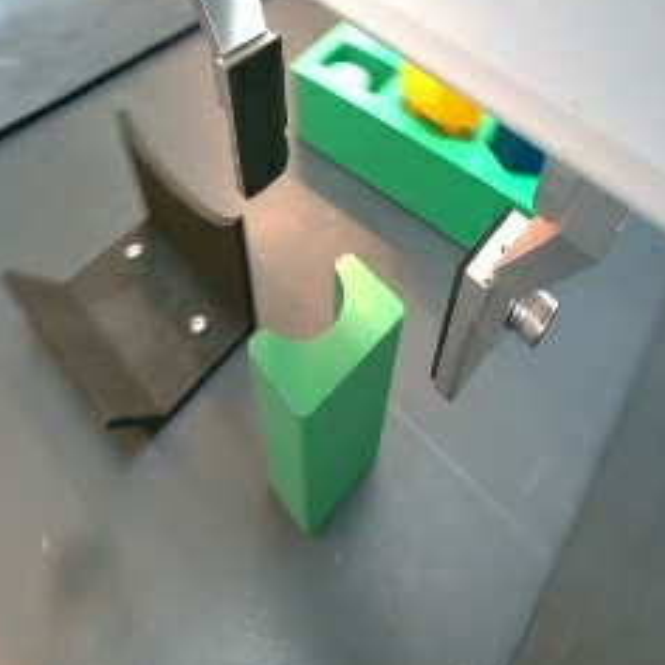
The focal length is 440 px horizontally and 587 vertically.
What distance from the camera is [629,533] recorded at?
0.216m

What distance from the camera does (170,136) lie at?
0.402m

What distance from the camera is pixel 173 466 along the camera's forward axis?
0.840 feet

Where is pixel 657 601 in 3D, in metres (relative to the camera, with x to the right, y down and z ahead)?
(0.140, 0.087, 0.188)

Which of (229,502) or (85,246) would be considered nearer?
(229,502)

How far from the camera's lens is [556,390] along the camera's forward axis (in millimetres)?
287

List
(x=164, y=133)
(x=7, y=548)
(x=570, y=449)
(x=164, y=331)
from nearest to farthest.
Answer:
(x=7, y=548) < (x=570, y=449) < (x=164, y=331) < (x=164, y=133)

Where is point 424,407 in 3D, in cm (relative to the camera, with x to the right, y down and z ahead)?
(5.8, 3.6, 27.9)

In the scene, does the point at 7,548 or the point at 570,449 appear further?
the point at 570,449

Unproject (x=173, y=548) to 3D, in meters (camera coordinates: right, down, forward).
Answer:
(-0.086, 0.088, 0.234)

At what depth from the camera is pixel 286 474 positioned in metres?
0.212

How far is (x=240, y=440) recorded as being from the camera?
264mm

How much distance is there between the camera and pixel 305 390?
6.48 inches

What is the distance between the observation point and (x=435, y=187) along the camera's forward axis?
334mm

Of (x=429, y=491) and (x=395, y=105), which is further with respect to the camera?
(x=395, y=105)

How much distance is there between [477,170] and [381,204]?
8.4 centimetres

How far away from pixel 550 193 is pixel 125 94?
44.9 centimetres

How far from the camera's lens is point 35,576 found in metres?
0.225

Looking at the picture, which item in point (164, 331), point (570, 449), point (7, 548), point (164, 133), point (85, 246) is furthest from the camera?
point (164, 133)

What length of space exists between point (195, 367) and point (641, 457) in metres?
0.263

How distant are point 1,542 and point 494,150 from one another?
1.171 ft

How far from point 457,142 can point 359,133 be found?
0.079 metres

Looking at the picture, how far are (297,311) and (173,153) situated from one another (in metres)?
0.178
